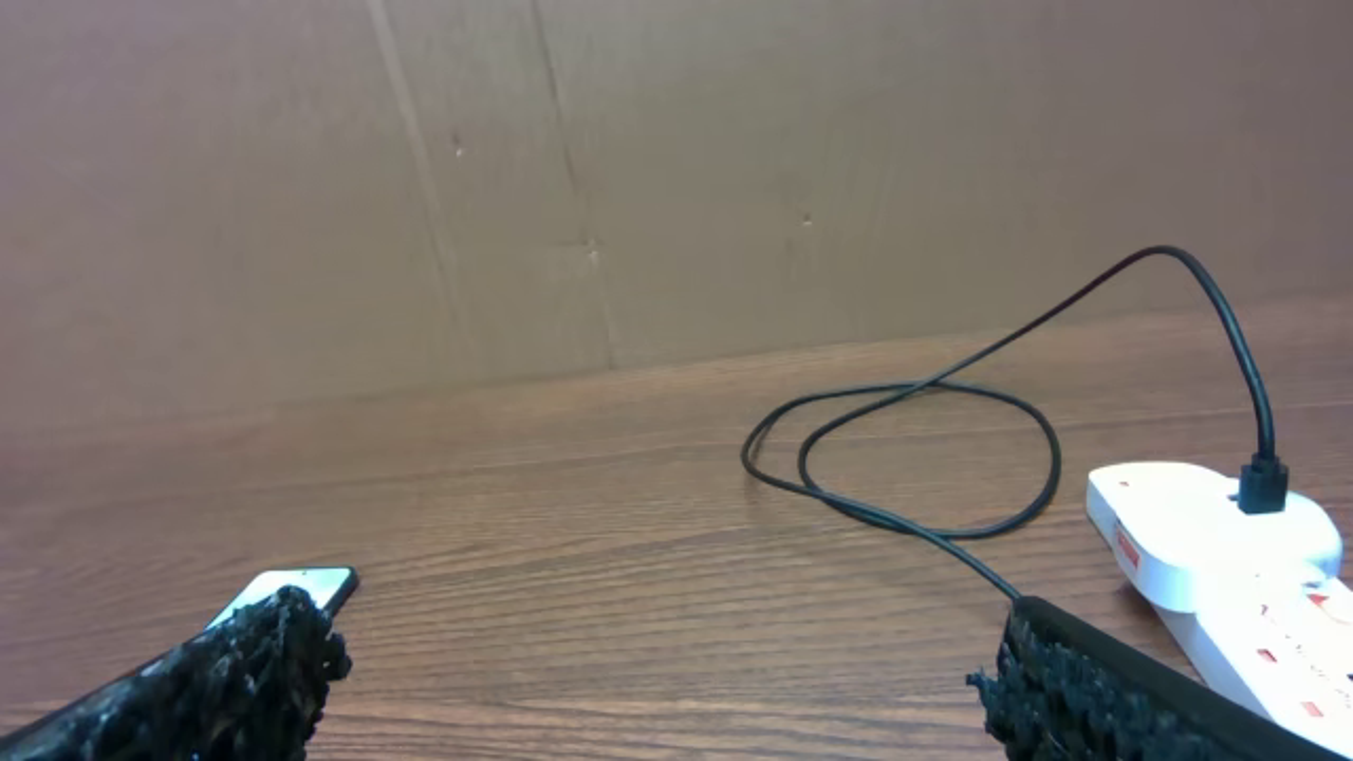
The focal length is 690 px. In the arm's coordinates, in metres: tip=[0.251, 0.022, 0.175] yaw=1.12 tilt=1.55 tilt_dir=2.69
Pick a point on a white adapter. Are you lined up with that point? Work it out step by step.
White adapter: pixel (1233, 571)
Where the gripper would land if it went straight down: below the image
Error right in the image ~ 0.189 m
Error up in the image ~ 0.128 m
Image right, in the arm's axes = (cos(yaw), sin(yaw)) = (cos(1.12), sin(1.12)) = (0.436, 0.900)
Image up, in the arm's axes = (-sin(yaw), cos(yaw)) = (-0.900, 0.436)
Move = error right * image right + error up * image up = 0.189 * (0.436, 0.900) + 0.128 * (-0.900, 0.436) = (-0.033, 0.226) m
Target = tip + move = (0.251, 0.022) + (-0.033, 0.226) = (0.218, 0.248) m
Distance to move = sqrt((-0.033)**2 + 0.226**2) = 0.228 m
Lined up (within 0.02 m)? 0.228 >= 0.02, so no
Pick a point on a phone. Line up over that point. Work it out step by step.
Phone: pixel (330, 582)
Where the gripper would land if it went straight down: below the image
Error right in the image ~ -0.244 m
Error up in the image ~ 0.249 m
Image right, in the arm's axes = (cos(yaw), sin(yaw)) = (cos(1.12), sin(1.12)) = (0.436, 0.900)
Image up, in the arm's axes = (-sin(yaw), cos(yaw)) = (-0.900, 0.436)
Move = error right * image right + error up * image up = -0.244 * (0.436, 0.900) + 0.249 * (-0.900, 0.436) = (-0.330, -0.111) m
Target = tip + move = (0.251, 0.022) + (-0.330, -0.111) = (-0.079, -0.089) m
Distance to move = sqrt((-0.330)**2 + (-0.111)**2) = 0.348 m
Lined up to begin with (within 0.02 m)? 0.348 >= 0.02, so no
